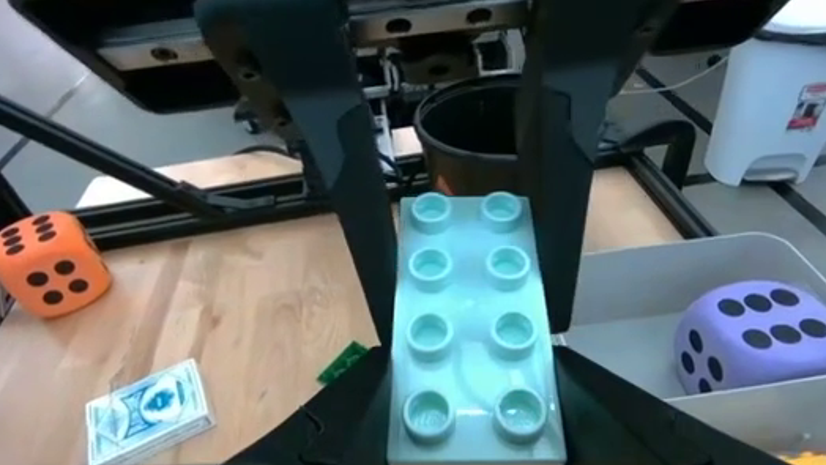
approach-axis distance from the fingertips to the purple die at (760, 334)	19.7 cm
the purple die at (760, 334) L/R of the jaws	Right
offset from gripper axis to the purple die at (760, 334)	Right by 20.8 cm, down by 9.1 cm
